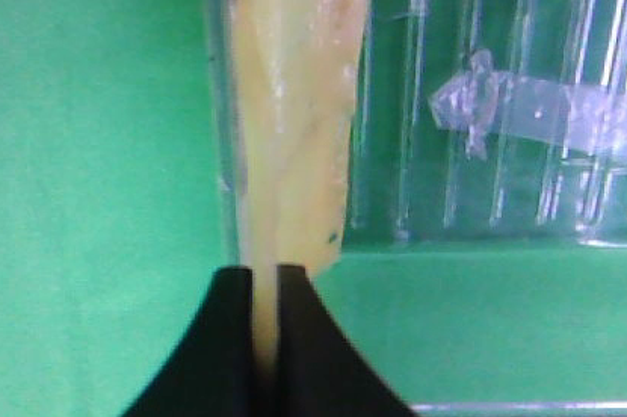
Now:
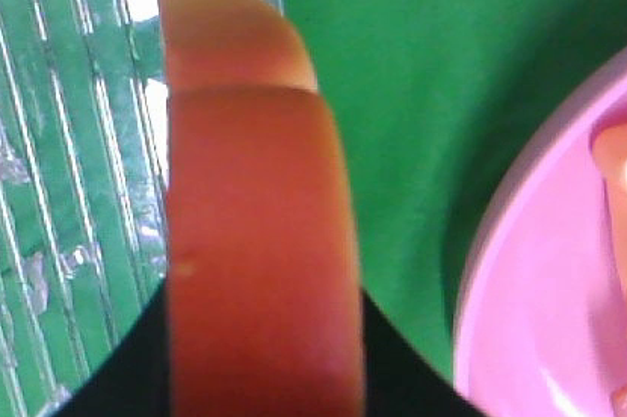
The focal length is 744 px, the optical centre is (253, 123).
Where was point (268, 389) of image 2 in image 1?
moved
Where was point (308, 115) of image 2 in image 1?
moved
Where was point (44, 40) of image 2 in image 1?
out of view
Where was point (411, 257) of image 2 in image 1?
out of view
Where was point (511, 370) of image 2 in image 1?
out of view
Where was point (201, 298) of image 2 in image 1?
moved
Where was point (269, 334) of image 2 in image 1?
moved
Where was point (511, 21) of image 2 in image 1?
out of view
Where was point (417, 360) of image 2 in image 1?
on the gripper
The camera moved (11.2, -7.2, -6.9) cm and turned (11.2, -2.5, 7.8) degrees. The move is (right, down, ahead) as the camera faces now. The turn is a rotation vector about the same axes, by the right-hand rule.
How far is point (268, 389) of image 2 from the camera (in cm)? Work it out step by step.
In image 1: it moved, so can't triangulate
Depth: about 6.9 cm
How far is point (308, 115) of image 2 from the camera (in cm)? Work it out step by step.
In image 1: it moved, so can't triangulate
Depth: about 8.3 cm
